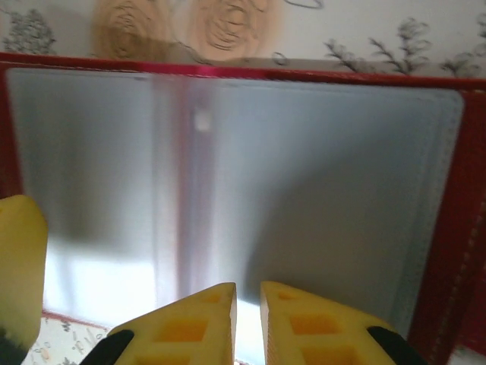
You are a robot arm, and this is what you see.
Laterally, the red wallet at (378, 102) lies away from the gripper tips by 3.0cm to the right.
The camera is separated from the red wallet at (378, 102) by 6.9cm.
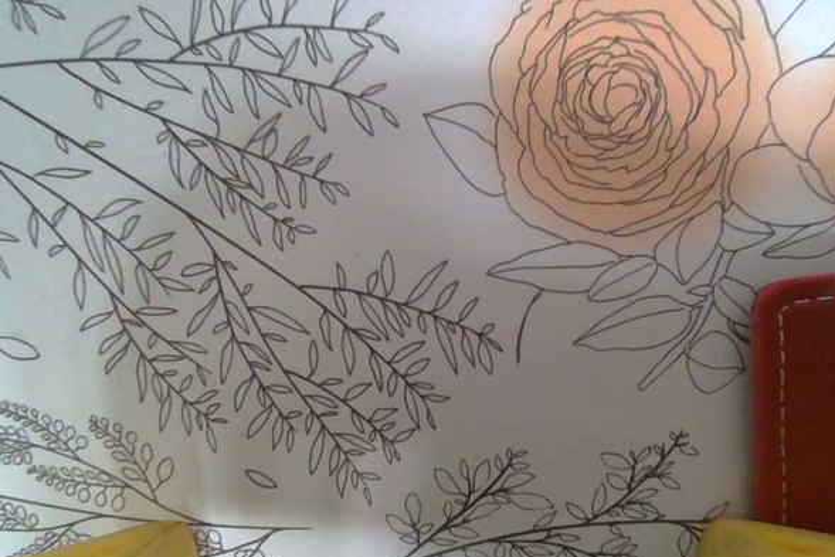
Laterally, the red card holder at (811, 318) lies away from the gripper tips by 5.0cm to the right.
The camera is separated from the red card holder by 8.1cm.
